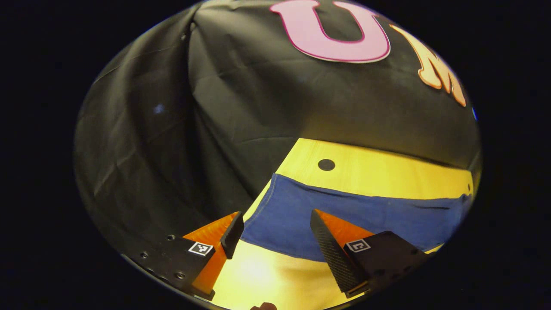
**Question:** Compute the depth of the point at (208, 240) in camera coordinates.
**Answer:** about 74 millimeters

